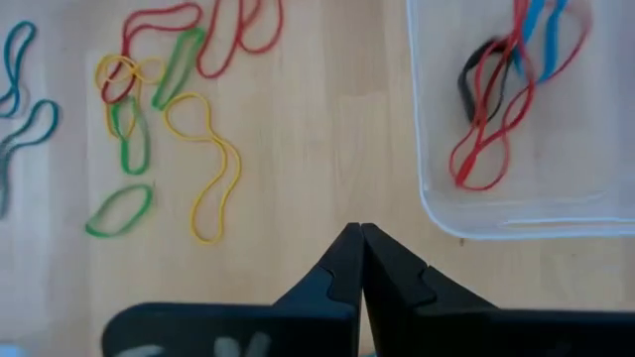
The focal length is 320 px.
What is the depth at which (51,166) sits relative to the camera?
1.020ft

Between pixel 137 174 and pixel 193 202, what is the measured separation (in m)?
0.063

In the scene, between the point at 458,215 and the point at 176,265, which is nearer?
the point at 458,215

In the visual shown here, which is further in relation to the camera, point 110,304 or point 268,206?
point 110,304

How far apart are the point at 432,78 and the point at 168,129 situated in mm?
222

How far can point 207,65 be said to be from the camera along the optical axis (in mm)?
274

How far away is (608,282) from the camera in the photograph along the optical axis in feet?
0.668

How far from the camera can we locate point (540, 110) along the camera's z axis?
0.214 metres

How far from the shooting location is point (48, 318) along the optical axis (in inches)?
12.13

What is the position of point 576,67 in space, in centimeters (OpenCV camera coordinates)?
(17.0, -7.6, 21.0)

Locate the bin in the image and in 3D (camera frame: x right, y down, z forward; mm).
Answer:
(437, 199), at (83, 13, 229)

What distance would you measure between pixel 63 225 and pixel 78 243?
25mm

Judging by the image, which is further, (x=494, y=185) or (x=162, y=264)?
(x=162, y=264)

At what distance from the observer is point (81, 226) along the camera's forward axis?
30.1 centimetres

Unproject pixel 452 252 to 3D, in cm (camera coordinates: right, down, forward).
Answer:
(9.3, 5.0, 22.6)

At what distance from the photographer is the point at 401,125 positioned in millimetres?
236

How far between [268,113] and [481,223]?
18.0cm

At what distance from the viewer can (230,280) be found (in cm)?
26.4
